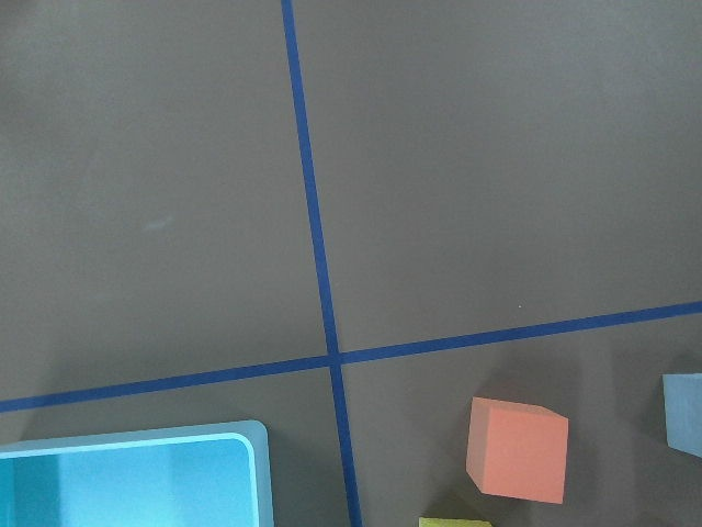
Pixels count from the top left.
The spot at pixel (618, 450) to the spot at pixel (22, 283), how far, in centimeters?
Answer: Best guess: 54.9 cm.
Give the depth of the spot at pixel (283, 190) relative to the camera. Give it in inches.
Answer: 18.4 in.
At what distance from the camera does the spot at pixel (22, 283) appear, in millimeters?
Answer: It's 461 mm away.
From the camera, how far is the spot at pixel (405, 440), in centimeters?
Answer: Roughly 44.3 cm.
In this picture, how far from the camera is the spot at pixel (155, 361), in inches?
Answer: Maybe 17.8 in.
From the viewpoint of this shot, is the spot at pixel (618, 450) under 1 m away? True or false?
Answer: true
